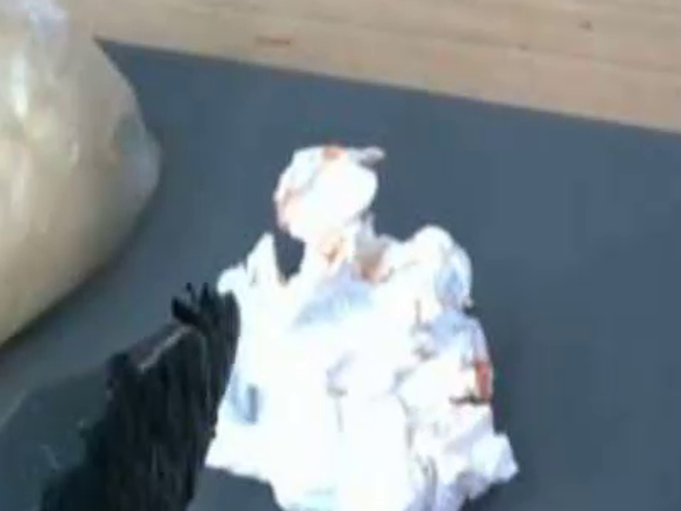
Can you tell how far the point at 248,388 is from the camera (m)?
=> 0.192 m
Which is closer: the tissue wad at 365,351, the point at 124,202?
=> The tissue wad at 365,351
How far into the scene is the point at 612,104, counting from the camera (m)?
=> 0.264 m
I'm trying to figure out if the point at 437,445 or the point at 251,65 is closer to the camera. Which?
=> The point at 437,445
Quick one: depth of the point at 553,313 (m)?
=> 0.217 m
